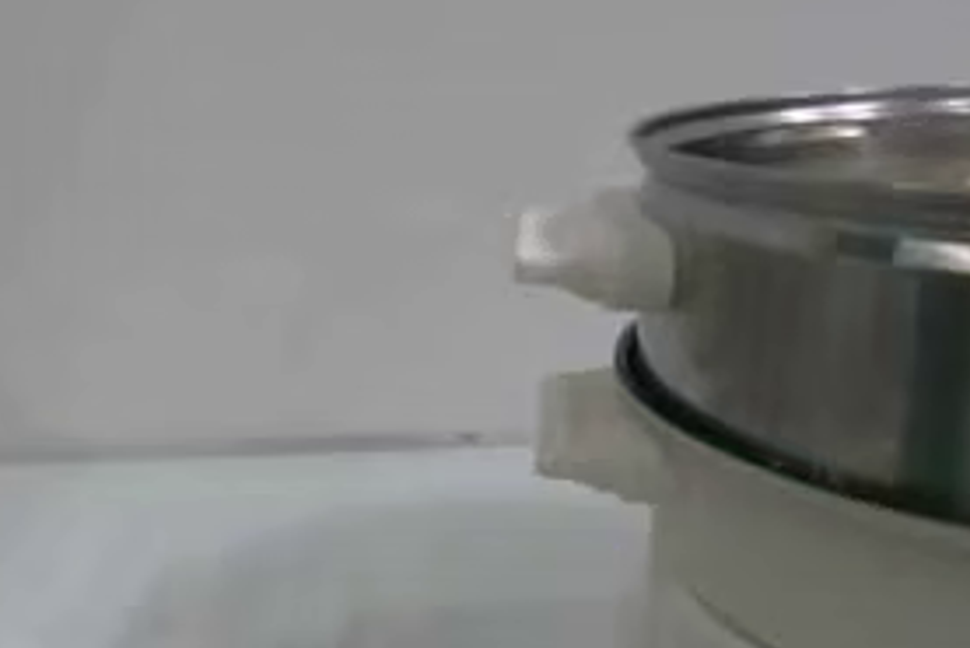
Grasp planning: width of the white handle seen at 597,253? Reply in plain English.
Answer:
I'd estimate 47mm.
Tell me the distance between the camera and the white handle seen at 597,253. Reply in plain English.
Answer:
About 327mm.
